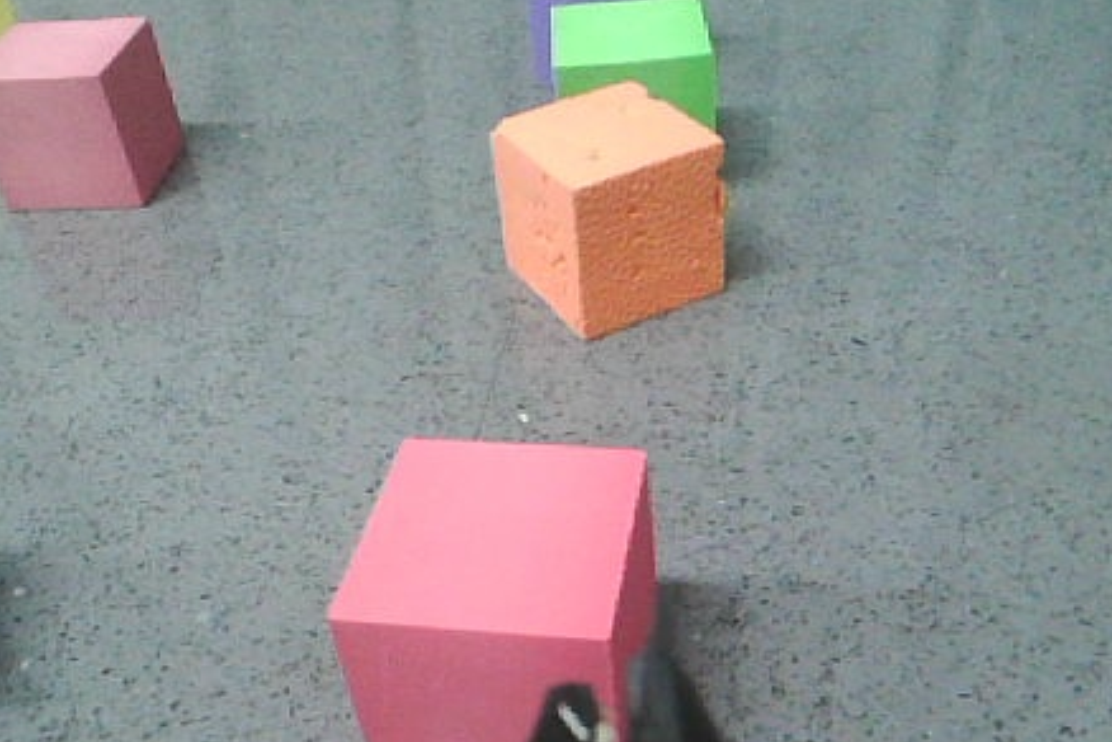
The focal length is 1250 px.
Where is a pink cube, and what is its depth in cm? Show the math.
Location: (67, 100)
Edge pixels: (67, 20), (75, 208)
Span in the image = √((75 − 67)² + (208 − 20)²) = 188 px
Actual span ≈ 8.1 cm
Depth = focal length × actual span / span in the image = 1250 × 8.1 / 188 = 53.9 cm
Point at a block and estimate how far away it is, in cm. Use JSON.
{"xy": [501, 570], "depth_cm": 27.4}
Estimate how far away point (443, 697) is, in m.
0.279
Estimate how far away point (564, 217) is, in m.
0.415
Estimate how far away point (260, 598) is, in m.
0.357
